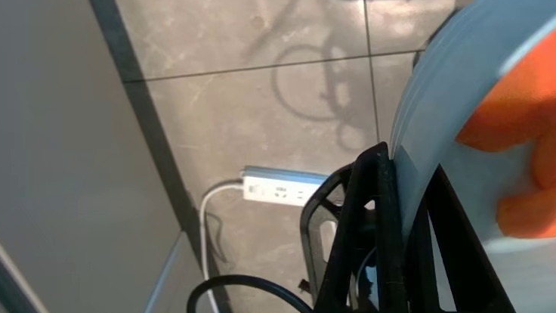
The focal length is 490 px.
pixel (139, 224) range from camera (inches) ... 29.4
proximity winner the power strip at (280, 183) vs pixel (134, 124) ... pixel (134, 124)
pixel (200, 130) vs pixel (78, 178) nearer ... pixel (78, 178)
